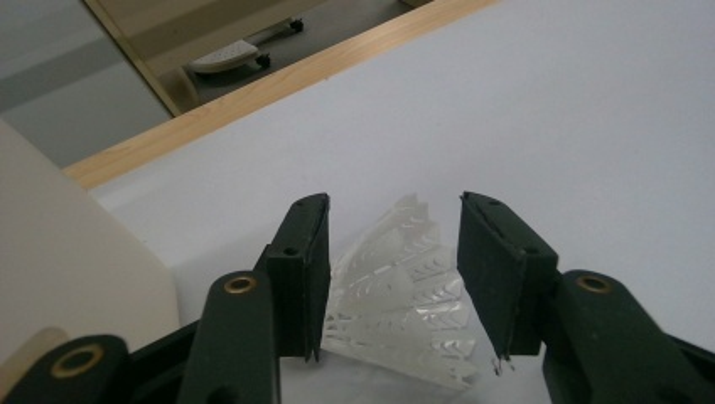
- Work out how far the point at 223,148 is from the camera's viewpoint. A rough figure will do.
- The depth is 0.27 metres.
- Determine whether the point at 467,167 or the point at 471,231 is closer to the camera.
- The nearer one is the point at 471,231.
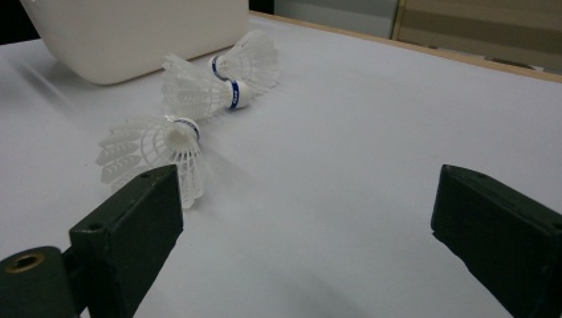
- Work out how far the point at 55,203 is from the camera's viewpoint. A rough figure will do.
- The depth is 0.19 metres.
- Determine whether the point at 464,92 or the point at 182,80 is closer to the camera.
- The nearer one is the point at 182,80.
